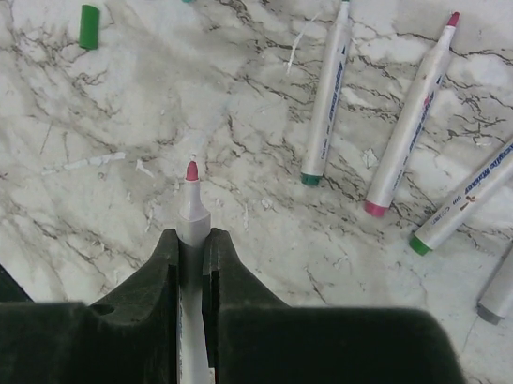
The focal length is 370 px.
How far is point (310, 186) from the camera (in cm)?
23.1
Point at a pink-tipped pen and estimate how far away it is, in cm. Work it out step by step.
Location: (413, 120)
Edge pixels: (373, 215), (456, 11)
Size in the image = √((456 - 373)² + (215 - 11)²) = 220 px
Actual size ≈ 11.3 cm
Depth = focal length · actual size / size in the image = 370 · 11.3 / 220 = 19.0 cm
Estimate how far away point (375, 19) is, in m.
0.21
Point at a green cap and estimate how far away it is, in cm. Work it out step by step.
Location: (88, 25)
Edge pixels: (87, 50), (90, 5)
Size in the image = √((90 - 87)² + (50 - 5)²) = 45 px
Actual size ≈ 3.3 cm
Depth = focal length · actual size / size in the image = 370 · 3.3 / 45 = 27.1 cm
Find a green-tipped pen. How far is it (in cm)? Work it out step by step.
Location: (327, 86)
Edge pixels: (318, 86), (341, 90)
Size in the image = √((341 - 318)² + (90 - 86)²) = 23 px
Actual size ≈ 1.3 cm
Depth = focal length · actual size / size in the image = 370 · 1.3 / 23 = 20.9 cm
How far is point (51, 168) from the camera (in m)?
0.31
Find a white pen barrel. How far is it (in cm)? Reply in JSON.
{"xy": [192, 210], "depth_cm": 13.2}
